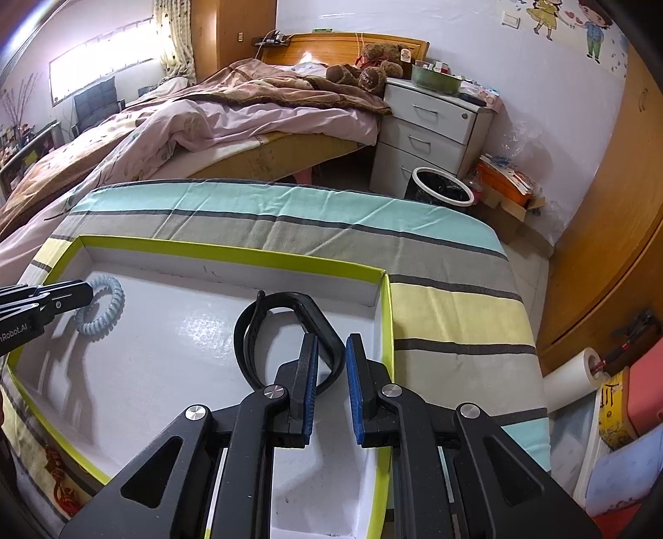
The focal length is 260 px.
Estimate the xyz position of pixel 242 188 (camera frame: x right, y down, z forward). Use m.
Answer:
(-0.091, -0.095, 0.245)

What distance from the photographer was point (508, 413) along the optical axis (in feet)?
0.384

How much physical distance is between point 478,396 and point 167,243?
9.07 inches

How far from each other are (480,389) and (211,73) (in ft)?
8.429

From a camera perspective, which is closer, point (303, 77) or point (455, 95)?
point (455, 95)

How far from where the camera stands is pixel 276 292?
0.151 metres

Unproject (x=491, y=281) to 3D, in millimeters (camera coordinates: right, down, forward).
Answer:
(141, 3, 190)

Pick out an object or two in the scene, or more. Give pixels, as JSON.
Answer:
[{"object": "black band", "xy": [286, 332]}]

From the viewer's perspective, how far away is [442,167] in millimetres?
890

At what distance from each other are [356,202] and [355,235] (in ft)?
0.150

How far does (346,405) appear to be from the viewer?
125mm

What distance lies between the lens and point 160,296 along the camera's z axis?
0.156m

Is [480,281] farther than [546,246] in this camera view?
No

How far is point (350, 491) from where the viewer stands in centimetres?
9.3

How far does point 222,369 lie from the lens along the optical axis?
13.1 cm

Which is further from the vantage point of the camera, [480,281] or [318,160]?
[318,160]

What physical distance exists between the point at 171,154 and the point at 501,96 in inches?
55.03

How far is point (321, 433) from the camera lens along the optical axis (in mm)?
114
